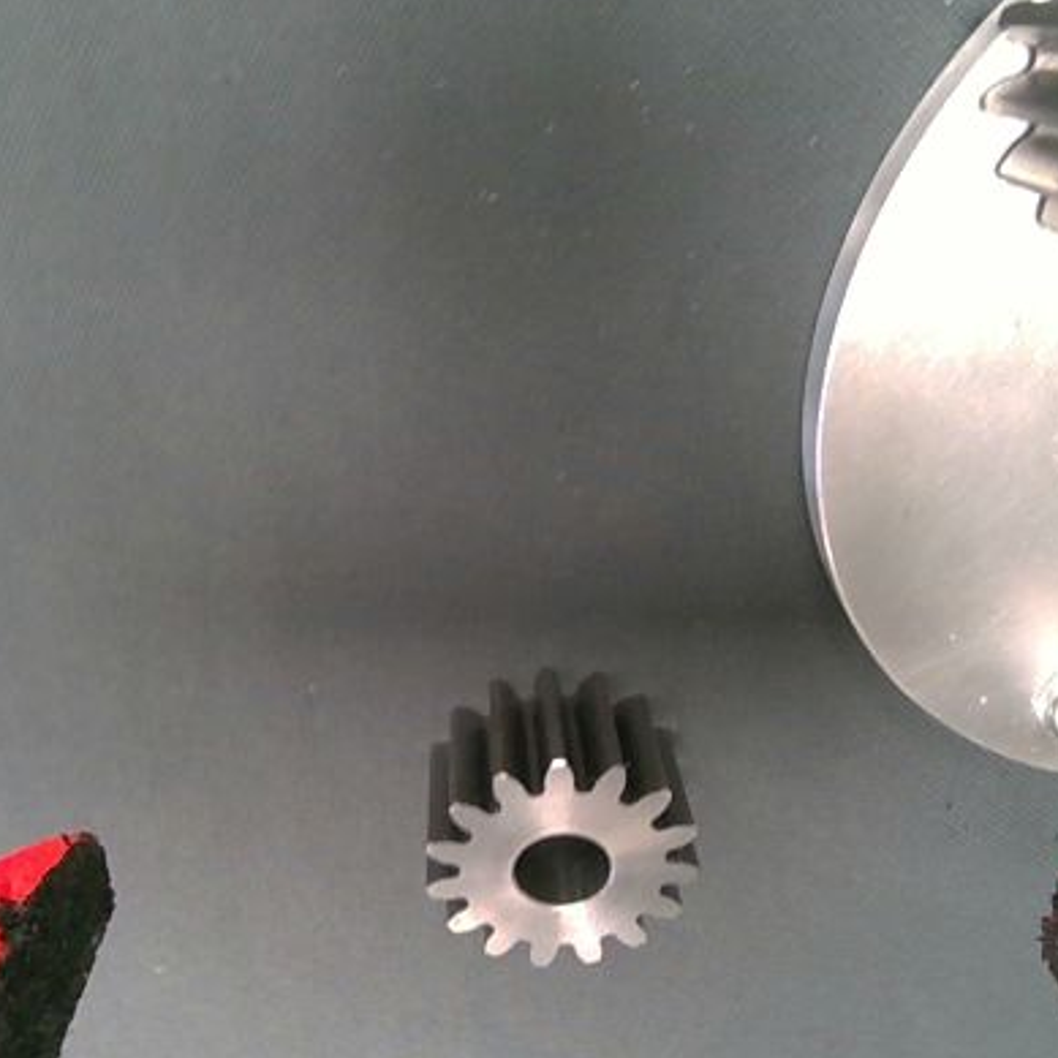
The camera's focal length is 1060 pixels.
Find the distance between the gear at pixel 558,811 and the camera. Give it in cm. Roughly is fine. 15
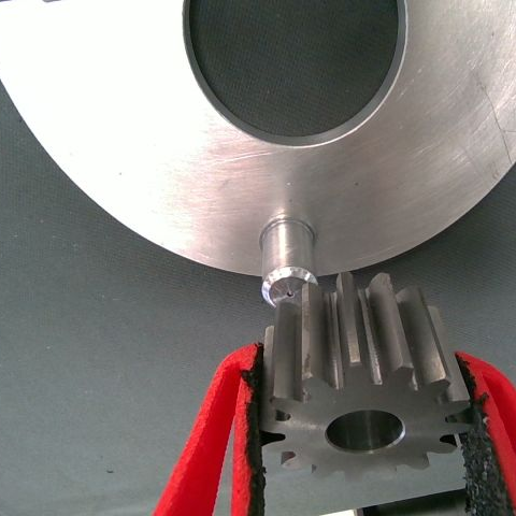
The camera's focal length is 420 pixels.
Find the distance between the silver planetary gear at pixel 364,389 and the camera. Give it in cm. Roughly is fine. 7
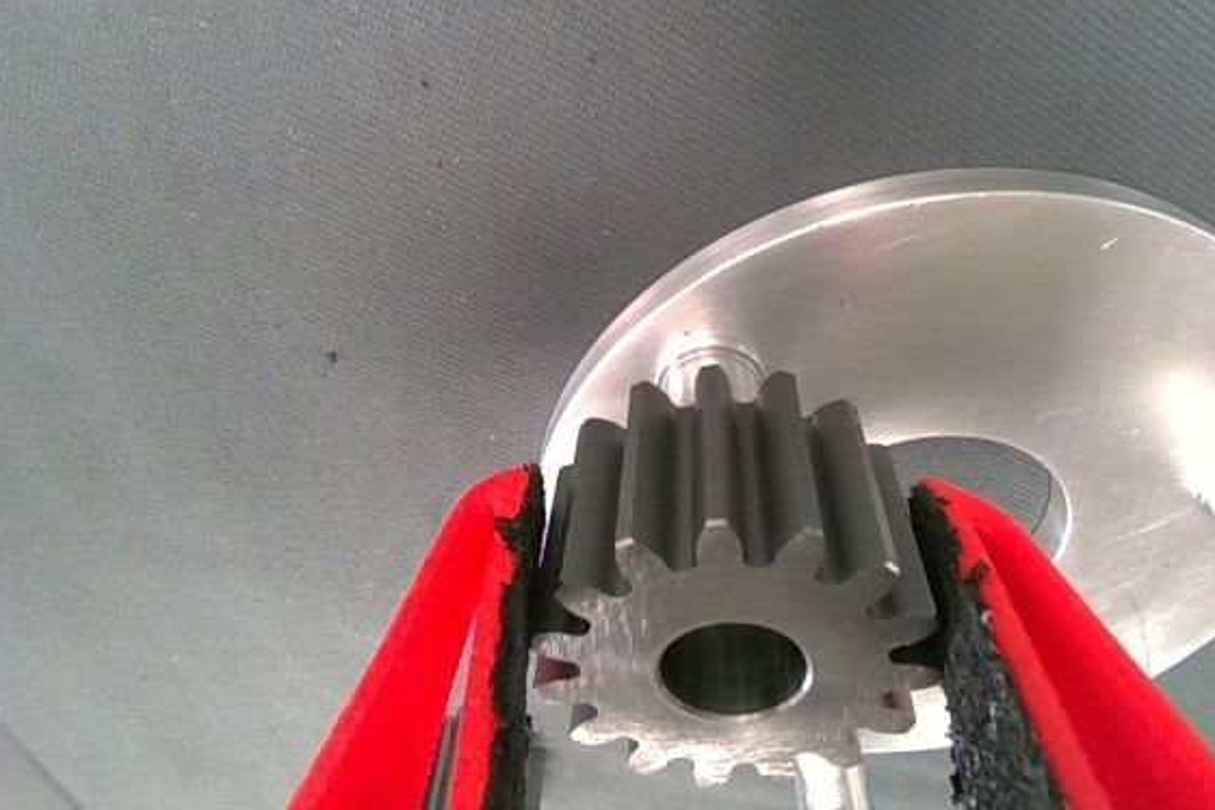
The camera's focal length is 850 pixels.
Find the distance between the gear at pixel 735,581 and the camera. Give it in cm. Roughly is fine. 8
